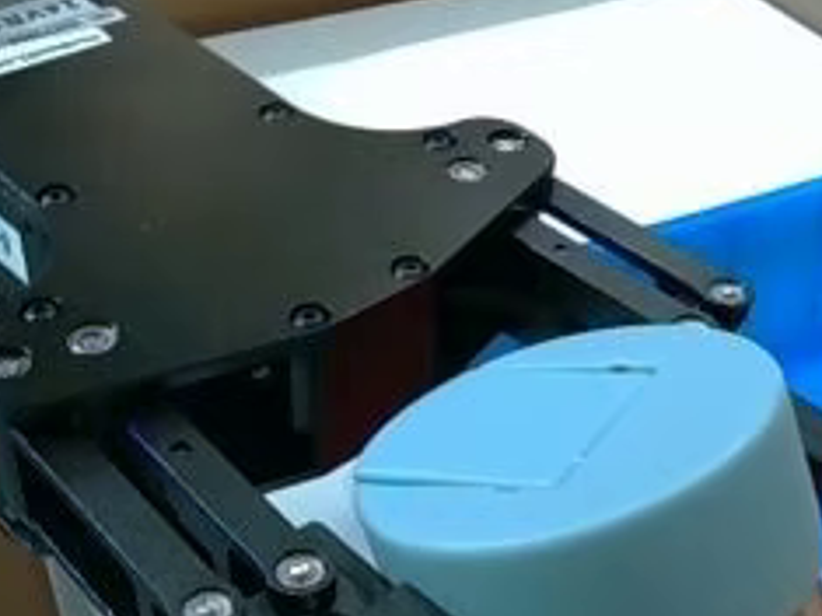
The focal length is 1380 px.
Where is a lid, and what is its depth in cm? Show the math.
Location: (599, 498)
Opposite edges: (407, 582), (802, 450)
Size in pixels = √((802 - 407)² + (582 - 450)²) = 416 px
Physical size ≈ 4.3 cm
Distance = focal length × physical size / size in pixels = 1380 × 4.3 / 416 = 14.3 cm
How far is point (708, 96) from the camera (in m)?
0.758
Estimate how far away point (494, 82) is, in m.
0.759
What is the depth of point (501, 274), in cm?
19.4
